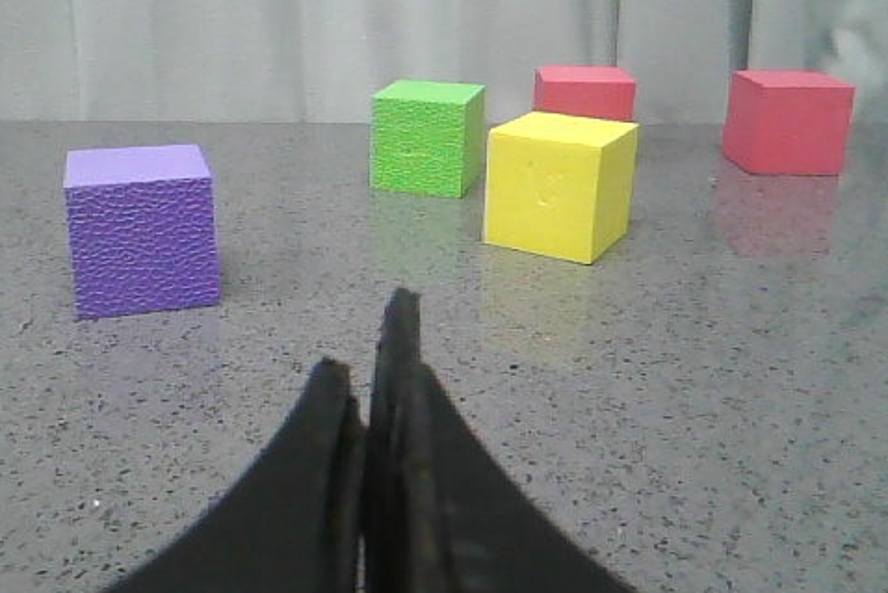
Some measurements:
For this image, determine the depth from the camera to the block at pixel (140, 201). approx. 38.1 cm
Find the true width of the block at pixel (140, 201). approx. 5.9 cm
